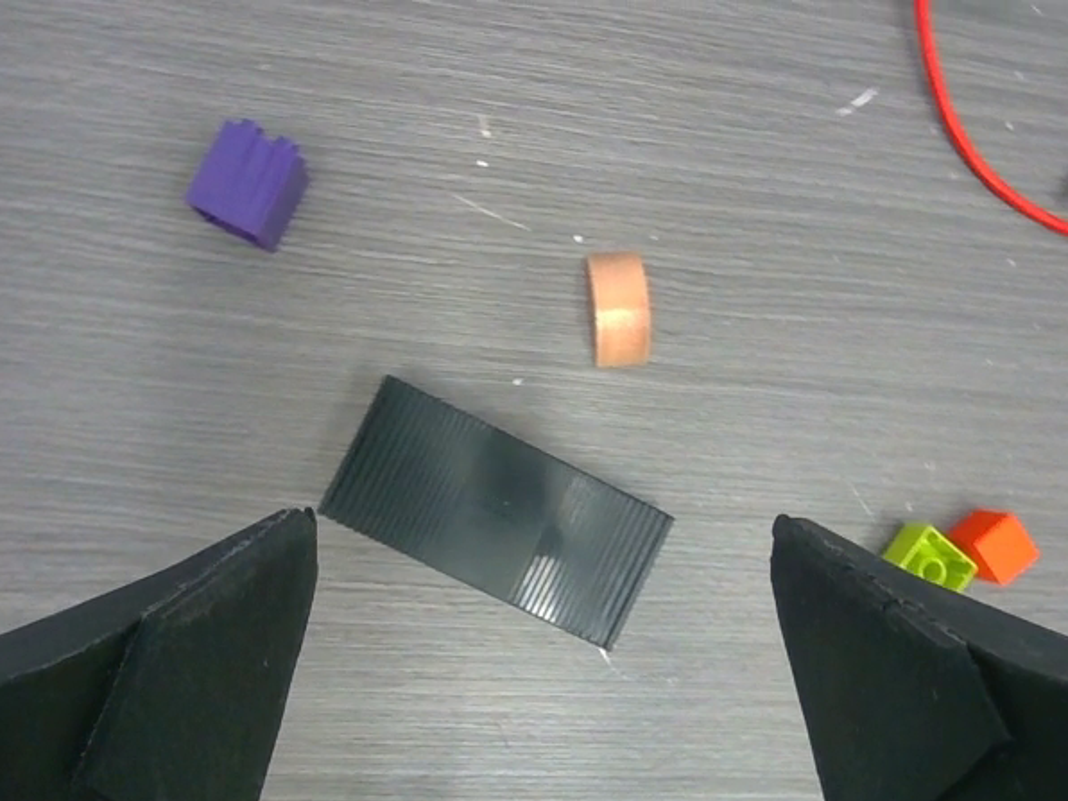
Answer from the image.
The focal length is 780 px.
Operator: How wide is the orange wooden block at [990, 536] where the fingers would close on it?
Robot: roughly 3.5 centimeters
